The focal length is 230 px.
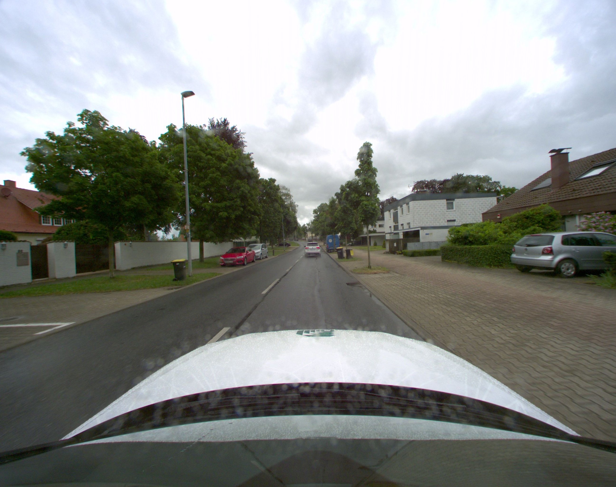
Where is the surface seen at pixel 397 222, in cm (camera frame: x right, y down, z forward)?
(1425, -319, 3837)

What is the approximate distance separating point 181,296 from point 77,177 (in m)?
6.41

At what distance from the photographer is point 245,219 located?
723 inches

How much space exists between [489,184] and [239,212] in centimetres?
6639

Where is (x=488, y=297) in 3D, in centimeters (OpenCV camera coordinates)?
(421, 130, 551)

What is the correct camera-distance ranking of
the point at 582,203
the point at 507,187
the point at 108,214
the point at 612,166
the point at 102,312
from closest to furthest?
the point at 102,312
the point at 108,214
the point at 582,203
the point at 612,166
the point at 507,187

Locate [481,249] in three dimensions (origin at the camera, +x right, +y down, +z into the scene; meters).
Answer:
(7.37, 0.29, 10.02)

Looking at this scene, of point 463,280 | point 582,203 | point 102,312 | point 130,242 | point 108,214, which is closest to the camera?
point 102,312

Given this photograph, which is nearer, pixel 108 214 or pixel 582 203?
pixel 108 214

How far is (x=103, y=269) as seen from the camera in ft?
50.7

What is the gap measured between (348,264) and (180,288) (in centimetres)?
1047

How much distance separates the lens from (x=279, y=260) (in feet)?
71.2

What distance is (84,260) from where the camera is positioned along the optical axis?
555 inches

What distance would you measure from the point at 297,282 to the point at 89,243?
56.4 feet

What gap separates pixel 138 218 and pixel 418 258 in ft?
54.2

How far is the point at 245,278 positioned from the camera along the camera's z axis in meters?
10.5

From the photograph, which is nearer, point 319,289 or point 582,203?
point 319,289

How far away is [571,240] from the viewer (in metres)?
7.32

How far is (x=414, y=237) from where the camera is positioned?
27406 millimetres

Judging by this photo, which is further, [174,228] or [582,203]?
[174,228]

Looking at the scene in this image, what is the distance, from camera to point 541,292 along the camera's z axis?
5.68m

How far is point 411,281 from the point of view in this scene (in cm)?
810

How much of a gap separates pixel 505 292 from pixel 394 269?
560 cm
